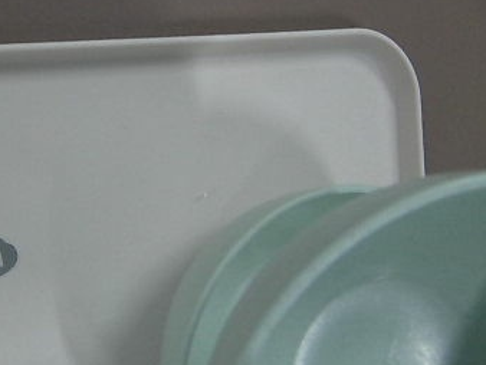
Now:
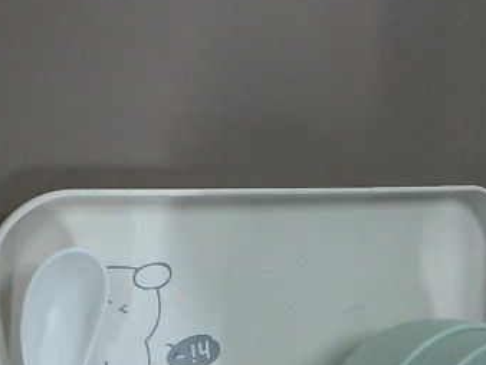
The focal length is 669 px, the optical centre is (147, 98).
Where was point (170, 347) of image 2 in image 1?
out of view
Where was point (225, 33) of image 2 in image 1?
out of view
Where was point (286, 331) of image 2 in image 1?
[115, 226]
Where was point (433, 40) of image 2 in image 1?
out of view
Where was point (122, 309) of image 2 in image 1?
out of view
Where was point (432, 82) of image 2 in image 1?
out of view
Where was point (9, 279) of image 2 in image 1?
out of view
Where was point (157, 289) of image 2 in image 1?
out of view
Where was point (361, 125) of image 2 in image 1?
out of view
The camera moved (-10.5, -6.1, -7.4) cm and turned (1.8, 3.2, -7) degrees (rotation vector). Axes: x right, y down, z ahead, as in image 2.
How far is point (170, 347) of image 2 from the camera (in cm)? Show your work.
In image 1: out of view, so can't triangulate
Depth ~ 31.1 cm
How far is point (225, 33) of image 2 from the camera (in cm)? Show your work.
In image 1: out of view, so can't triangulate
Depth ~ 32.2 cm
